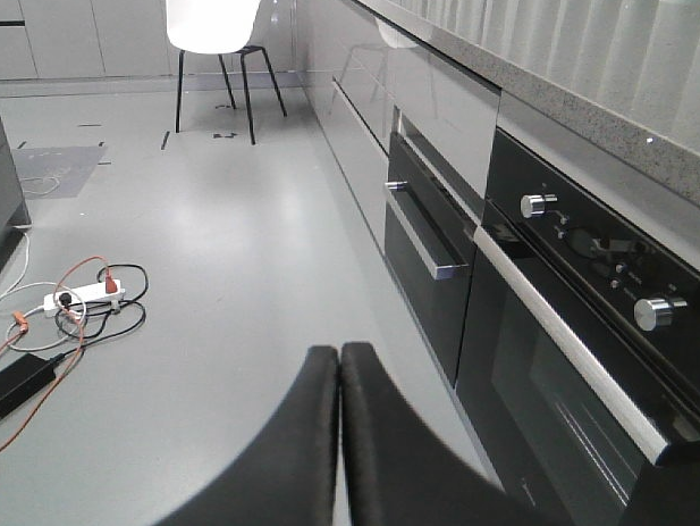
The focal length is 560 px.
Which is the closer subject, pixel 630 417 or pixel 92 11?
pixel 630 417

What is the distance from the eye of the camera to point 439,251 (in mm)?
1202

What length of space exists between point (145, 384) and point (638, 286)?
1.165 m

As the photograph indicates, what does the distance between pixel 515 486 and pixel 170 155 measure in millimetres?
2248

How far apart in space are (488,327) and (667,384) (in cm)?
44.9

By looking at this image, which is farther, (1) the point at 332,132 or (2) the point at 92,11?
(2) the point at 92,11

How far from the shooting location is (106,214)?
7.078ft

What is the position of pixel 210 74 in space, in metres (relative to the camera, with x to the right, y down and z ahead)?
(-0.910, -1.228, 3.606)

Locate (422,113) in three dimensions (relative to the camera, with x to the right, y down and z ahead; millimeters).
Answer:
(160, -330, 1228)

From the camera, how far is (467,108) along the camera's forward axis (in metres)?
0.973

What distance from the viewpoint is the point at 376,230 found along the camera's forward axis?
1.867 metres

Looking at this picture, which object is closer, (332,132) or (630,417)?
(630,417)

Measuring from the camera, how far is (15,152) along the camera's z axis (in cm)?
267.7

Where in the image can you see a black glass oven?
(579, 367)

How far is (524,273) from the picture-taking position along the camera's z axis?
783 millimetres

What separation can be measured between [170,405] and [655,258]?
1116mm

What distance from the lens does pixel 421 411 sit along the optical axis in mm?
1334

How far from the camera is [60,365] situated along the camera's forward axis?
1.440 meters
